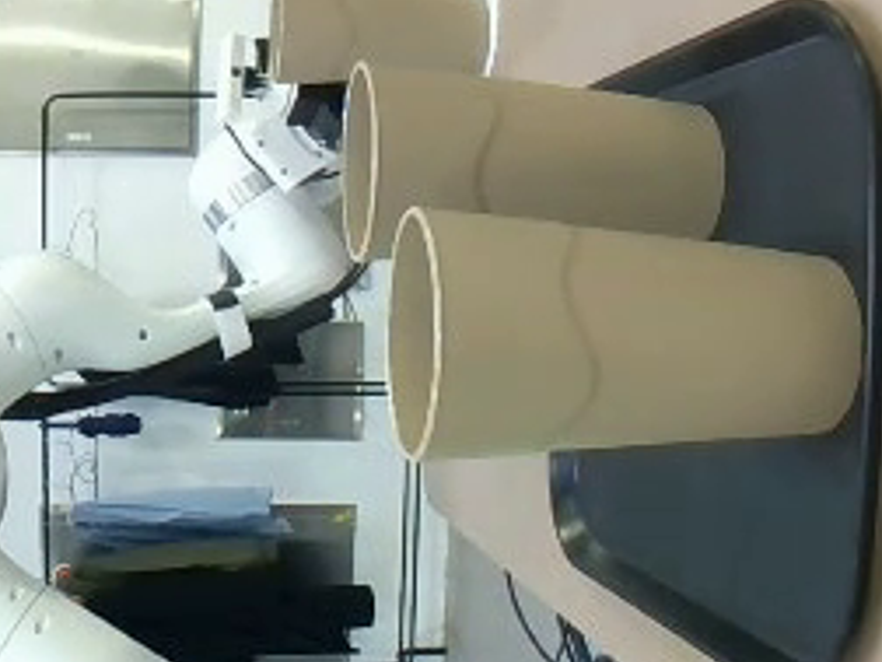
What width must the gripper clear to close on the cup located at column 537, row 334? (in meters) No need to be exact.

0.07 meters

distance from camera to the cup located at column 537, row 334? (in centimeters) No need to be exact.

39 centimeters

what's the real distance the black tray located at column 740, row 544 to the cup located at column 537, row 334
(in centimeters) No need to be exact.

18 centimeters

